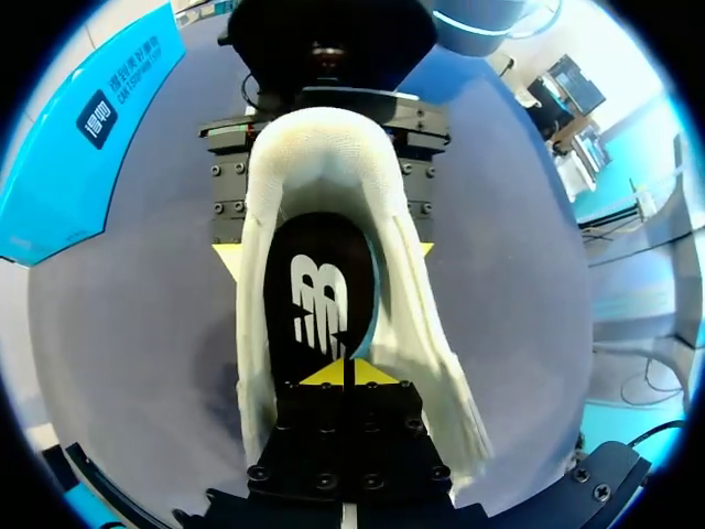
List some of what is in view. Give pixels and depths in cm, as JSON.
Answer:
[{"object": "insole", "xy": [318, 297], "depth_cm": 11.1}]

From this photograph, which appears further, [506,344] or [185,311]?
[506,344]

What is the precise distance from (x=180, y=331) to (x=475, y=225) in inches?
10.53

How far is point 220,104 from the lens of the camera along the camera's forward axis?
17.8 cm

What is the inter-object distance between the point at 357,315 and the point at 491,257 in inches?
6.14

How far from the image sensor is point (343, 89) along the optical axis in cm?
8.4

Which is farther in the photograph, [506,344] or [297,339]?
[506,344]

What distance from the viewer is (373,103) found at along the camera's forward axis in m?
0.088

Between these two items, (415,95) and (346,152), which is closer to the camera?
(346,152)

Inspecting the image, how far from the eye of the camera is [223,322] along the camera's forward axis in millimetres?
146

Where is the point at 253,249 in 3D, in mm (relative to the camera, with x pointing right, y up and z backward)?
(-33, 7, -75)

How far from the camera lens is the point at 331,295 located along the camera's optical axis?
11.2 centimetres

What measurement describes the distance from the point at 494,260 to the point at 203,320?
0.252 m

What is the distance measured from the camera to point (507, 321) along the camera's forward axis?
184mm

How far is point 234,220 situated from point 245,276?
45 mm

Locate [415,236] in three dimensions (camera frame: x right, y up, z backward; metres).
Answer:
(0.023, 0.012, -0.080)

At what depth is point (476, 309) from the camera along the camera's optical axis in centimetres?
17.9

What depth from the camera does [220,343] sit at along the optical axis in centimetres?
14.3
